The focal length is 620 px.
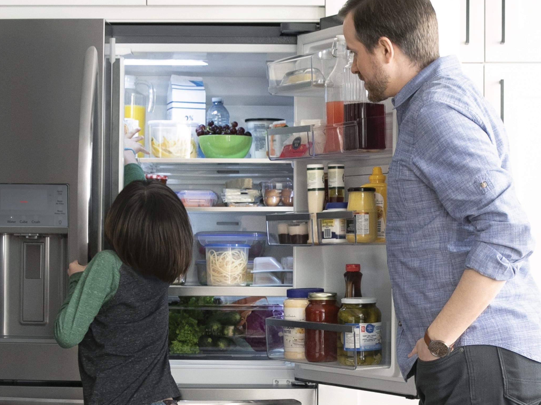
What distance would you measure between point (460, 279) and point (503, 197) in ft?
0.57

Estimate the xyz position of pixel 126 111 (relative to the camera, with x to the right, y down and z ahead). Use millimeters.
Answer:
(-538, -340, 2327)

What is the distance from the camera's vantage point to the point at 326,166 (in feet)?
6.72

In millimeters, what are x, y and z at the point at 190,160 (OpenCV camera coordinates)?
(-276, -146, 2143)

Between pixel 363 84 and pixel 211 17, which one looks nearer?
pixel 363 84

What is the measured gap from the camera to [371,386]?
1787mm

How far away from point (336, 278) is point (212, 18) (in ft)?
3.12

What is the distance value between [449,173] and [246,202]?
119cm

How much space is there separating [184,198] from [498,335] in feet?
4.40

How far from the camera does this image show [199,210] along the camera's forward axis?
2.19 meters

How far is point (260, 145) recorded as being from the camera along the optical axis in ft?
7.49

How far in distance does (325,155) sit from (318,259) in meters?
0.40

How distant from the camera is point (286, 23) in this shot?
6.67 ft

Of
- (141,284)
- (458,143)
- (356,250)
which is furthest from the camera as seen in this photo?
(356,250)

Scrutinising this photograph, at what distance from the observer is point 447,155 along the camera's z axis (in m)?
1.12

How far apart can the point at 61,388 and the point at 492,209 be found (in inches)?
59.9

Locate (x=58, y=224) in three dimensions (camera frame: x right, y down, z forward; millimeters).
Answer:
(-674, 70, 1974)

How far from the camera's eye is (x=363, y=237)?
171 centimetres

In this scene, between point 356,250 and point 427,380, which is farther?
point 356,250

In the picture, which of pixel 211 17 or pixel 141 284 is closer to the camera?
pixel 141 284

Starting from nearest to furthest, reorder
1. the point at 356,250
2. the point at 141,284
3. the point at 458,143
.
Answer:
the point at 458,143
the point at 141,284
the point at 356,250

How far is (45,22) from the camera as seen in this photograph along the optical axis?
6.52ft

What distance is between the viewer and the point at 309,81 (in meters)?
1.89
